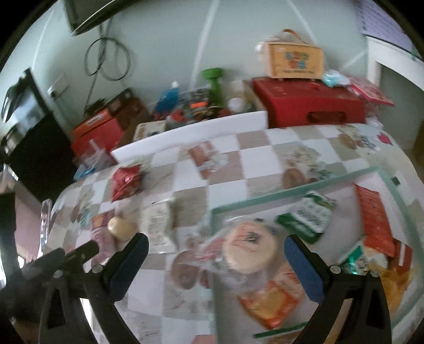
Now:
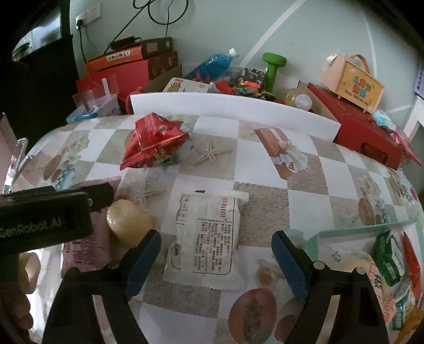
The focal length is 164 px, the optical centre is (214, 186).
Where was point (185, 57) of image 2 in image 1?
[145, 99]
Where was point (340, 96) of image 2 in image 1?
[281, 79]
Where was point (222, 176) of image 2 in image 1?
[166, 190]
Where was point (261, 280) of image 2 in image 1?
[188, 245]
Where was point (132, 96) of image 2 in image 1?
[112, 151]
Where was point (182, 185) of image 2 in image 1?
[145, 202]
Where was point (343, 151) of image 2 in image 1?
[271, 134]
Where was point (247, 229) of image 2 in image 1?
[179, 217]
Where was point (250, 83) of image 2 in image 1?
[197, 104]
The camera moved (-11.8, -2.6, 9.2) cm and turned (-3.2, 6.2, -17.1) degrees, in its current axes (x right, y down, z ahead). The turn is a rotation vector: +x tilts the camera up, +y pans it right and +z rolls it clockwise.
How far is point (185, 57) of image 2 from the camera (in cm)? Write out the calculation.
Same point in image 1: (145, 99)
Lens distortion: too large to triangulate
Depth by eye ≈ 42.1 cm
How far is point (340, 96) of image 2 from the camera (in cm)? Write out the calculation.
Same point in image 1: (281, 79)
Lens distortion: too large to triangulate
Depth by eye ≈ 33.6 cm
